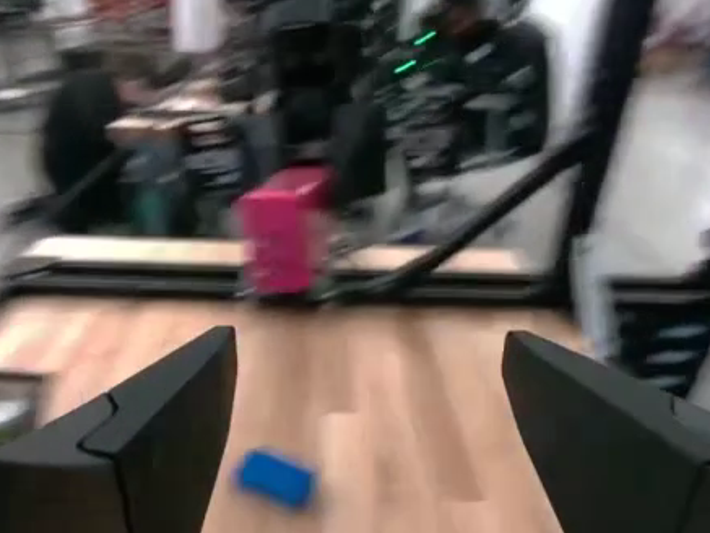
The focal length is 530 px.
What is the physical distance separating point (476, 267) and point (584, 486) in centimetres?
71.6

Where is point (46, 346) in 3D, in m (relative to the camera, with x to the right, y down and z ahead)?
(-0.348, 0.090, 0.569)

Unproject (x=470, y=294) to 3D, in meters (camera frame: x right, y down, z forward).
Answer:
(0.152, 0.038, 0.712)

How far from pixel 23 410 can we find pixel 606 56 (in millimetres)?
668

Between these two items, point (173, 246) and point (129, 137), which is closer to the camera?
point (173, 246)

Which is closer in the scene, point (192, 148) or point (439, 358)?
point (192, 148)

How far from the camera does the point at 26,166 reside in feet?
11.873

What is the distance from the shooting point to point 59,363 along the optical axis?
54.6 centimetres

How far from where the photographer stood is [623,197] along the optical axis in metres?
3.335

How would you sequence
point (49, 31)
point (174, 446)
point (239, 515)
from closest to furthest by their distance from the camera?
point (174, 446) → point (239, 515) → point (49, 31)

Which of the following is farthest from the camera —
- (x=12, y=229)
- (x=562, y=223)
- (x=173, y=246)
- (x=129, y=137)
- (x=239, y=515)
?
(x=12, y=229)

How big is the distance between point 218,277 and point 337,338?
0.649 feet

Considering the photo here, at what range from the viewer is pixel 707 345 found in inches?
29.40

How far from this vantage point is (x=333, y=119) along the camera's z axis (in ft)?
1.057

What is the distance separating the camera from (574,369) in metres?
0.087

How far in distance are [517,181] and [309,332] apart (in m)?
0.311

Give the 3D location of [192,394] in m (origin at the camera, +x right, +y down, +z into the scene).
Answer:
(-0.025, 0.020, 0.079)

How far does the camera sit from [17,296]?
2.148ft

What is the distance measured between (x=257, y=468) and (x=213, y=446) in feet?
1.191

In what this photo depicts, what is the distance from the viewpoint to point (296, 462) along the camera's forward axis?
45.6 cm

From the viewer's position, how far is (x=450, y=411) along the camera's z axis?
530mm

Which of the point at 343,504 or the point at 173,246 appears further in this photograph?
the point at 173,246

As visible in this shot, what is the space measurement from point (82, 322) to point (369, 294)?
1.177ft
